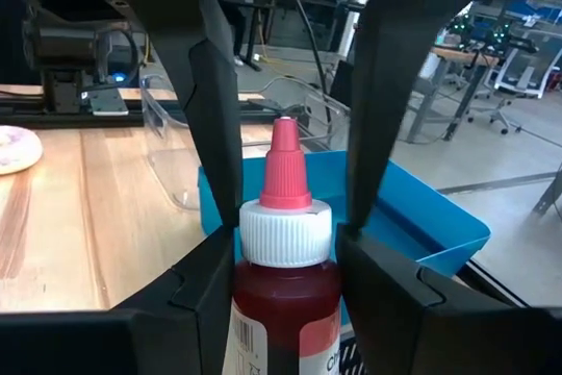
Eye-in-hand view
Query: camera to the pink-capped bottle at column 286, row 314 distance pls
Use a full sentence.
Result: The estimated depth of the pink-capped bottle at column 286, row 314 from the camera is 9 centimeters.
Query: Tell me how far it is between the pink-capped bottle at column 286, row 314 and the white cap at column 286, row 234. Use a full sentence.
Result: The vector from the pink-capped bottle at column 286, row 314 to the white cap at column 286, row 234 has a length of 2 centimeters.
